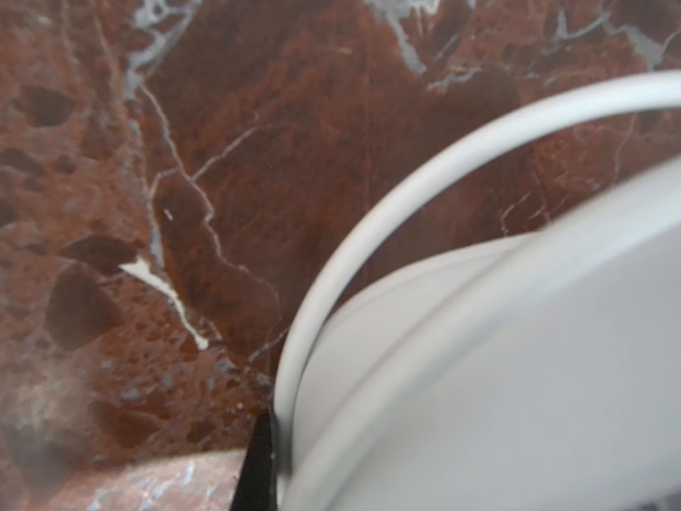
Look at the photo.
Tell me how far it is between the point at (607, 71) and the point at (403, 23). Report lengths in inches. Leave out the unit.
2.7

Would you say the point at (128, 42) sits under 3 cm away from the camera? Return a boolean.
false

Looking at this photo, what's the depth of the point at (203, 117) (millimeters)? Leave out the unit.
69

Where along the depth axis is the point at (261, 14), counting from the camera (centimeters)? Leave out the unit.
6.8

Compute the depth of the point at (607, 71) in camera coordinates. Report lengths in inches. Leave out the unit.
4.5

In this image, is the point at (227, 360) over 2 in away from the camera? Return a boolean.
true

